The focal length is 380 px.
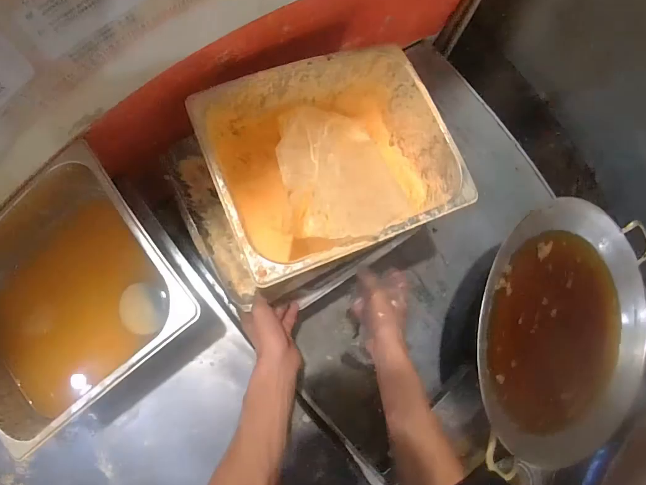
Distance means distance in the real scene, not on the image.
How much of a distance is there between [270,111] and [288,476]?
551mm

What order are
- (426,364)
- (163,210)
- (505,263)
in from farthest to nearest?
(426,364) → (505,263) → (163,210)

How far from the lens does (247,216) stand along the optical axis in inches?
22.31

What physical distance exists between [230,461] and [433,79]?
948 millimetres

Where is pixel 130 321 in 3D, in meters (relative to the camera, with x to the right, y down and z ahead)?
(-0.246, 0.098, 0.438)

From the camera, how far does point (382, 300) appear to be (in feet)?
1.696

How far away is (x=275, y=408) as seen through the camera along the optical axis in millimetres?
399

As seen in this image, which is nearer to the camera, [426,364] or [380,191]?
[380,191]

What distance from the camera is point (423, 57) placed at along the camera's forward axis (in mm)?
917

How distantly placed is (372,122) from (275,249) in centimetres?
28.8

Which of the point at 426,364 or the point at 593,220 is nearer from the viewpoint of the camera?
the point at 593,220

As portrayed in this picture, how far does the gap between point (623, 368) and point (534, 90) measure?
2.437 feet

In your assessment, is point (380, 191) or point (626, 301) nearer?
point (380, 191)

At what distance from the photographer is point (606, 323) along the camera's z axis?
2.023 feet

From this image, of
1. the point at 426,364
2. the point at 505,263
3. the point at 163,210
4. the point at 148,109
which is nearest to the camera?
the point at 148,109

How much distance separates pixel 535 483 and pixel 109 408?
966mm

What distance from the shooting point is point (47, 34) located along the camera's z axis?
9.10 inches

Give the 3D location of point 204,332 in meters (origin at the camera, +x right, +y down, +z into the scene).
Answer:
(-0.161, 0.121, 0.494)

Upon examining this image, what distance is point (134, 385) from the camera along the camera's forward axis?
46.5 centimetres

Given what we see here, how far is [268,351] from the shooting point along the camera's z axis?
44.3cm

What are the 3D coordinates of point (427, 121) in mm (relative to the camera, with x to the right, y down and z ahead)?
(154, -177, 525)

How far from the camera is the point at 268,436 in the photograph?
37.2cm

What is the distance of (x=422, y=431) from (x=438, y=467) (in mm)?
49
